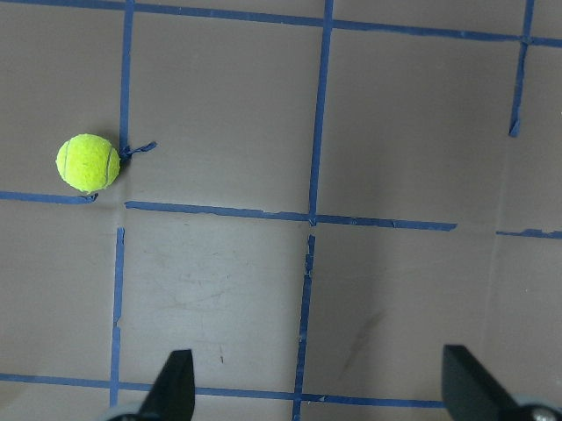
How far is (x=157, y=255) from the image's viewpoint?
1.699 feet

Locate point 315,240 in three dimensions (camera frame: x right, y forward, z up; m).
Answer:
(0.039, 0.519, -0.040)

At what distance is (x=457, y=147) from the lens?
0.51 meters

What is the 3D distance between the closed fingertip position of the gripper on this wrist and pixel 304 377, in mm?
411

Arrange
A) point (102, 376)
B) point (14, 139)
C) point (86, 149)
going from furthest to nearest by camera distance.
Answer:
point (102, 376)
point (14, 139)
point (86, 149)

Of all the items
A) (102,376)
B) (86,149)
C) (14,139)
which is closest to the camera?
(86,149)

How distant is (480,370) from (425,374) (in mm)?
467

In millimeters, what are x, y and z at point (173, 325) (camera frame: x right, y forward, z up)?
(-145, 527, -151)

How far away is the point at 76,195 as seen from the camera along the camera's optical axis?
50.7 cm

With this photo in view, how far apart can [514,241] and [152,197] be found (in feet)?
1.53

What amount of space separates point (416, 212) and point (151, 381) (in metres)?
0.41

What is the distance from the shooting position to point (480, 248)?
0.52 meters

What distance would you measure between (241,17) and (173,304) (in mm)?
369

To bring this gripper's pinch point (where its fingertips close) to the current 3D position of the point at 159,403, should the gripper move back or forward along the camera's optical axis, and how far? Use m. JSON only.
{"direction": "back", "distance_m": 0.049}

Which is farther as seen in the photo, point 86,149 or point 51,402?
point 51,402

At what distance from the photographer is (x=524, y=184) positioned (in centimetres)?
51.7

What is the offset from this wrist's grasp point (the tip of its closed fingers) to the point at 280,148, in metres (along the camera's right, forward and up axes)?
(-0.017, 0.347, 0.135)

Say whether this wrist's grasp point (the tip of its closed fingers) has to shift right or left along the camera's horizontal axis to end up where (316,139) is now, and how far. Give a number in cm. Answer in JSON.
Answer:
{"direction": "right", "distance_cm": 2.8}

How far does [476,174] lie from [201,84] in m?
0.36

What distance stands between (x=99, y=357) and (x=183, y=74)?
1.243 ft

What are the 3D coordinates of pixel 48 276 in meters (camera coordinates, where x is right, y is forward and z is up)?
(-0.302, 0.518, -0.086)

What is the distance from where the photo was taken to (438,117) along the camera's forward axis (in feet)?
1.66

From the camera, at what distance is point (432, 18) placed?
49.5cm

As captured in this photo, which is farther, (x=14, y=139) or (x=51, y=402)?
(x=51, y=402)

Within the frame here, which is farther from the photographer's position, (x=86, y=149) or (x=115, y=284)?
(x=115, y=284)

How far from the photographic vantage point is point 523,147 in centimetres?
51.2

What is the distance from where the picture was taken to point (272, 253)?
20.47 inches
